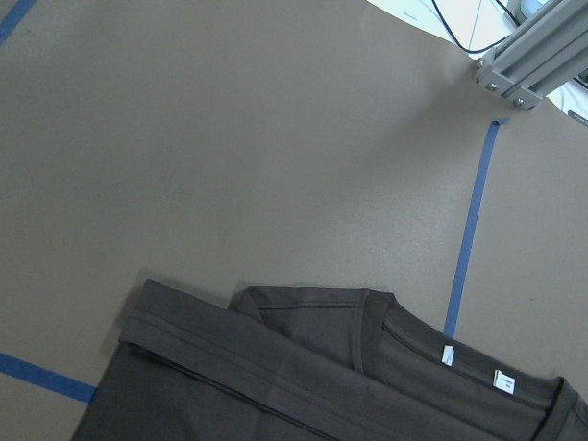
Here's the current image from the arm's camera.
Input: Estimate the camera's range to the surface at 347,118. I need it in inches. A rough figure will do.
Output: about 15 in
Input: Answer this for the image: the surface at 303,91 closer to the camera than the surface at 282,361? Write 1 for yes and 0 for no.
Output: 0
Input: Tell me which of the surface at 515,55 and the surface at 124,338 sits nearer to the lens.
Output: the surface at 124,338
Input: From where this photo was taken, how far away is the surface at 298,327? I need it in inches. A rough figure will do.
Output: about 13 in
